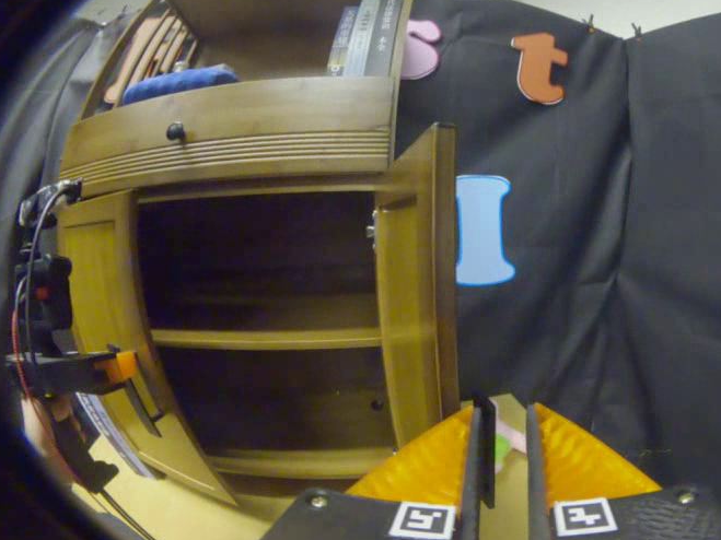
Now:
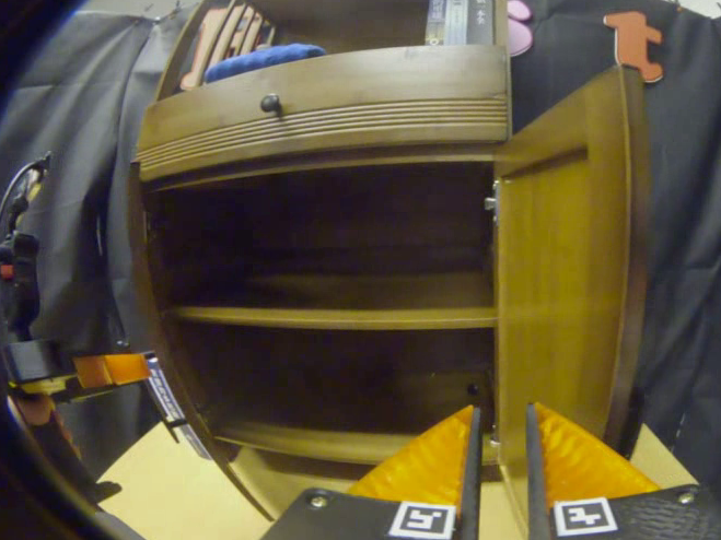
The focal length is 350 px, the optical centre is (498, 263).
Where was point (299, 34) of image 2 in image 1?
[218, 50]
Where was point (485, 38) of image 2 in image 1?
[382, 66]
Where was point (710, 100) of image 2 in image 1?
[609, 120]
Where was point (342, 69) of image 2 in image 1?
[243, 98]
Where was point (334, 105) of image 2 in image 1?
[231, 135]
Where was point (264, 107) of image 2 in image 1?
[169, 135]
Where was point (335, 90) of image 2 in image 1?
[234, 119]
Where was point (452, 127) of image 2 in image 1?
[335, 159]
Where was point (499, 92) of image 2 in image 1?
[383, 124]
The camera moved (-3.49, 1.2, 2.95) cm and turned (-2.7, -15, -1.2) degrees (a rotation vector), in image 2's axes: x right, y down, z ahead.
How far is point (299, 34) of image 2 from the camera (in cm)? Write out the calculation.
Same point in image 1: (218, 50)
Lens distortion: too large to triangulate
Estimated depth: about 60.3 cm
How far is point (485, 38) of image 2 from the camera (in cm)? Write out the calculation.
Same point in image 1: (382, 66)
Lens distortion: too large to triangulate
Estimated depth: about 44.0 cm
